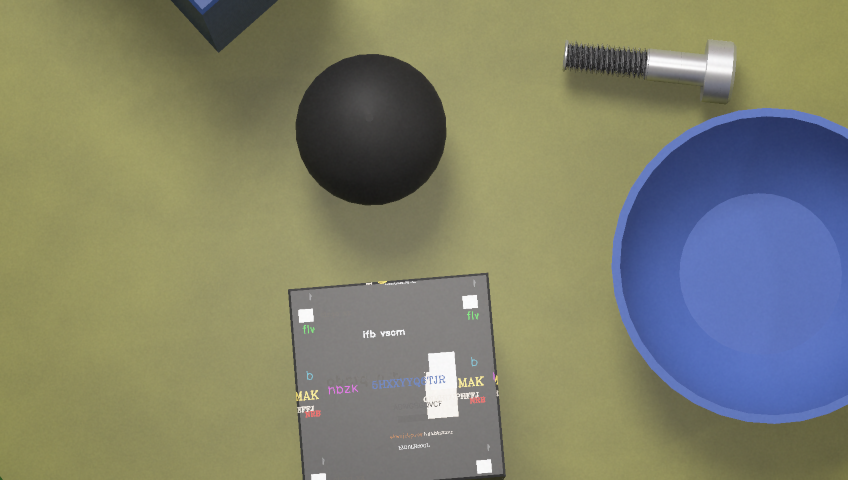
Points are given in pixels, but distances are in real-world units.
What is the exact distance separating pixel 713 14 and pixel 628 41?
0.108 feet

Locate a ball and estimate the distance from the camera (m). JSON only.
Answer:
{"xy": [371, 129], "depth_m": 0.985}

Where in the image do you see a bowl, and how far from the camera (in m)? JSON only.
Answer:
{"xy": [742, 265], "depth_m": 1.029}

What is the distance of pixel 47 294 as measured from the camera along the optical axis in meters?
1.034

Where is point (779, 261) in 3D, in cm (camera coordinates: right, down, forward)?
(12.9, 0.8, 102.9)

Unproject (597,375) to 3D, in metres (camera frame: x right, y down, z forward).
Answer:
(0.063, 0.049, 1.029)

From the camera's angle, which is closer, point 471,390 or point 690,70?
point 471,390

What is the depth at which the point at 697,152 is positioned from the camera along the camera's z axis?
101.5cm

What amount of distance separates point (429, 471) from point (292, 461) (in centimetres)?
13.6

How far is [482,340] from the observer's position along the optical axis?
904 millimetres

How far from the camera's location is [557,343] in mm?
1030

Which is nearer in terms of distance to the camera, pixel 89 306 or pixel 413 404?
pixel 413 404

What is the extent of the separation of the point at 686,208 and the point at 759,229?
28 millimetres

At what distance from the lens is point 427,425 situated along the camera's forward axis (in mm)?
901

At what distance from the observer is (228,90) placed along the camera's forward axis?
1042 millimetres

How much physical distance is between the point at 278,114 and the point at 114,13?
7.1 centimetres

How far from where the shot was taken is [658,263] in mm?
1024

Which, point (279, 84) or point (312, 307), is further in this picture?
point (279, 84)

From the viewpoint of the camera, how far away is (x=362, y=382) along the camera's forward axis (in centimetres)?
90.3
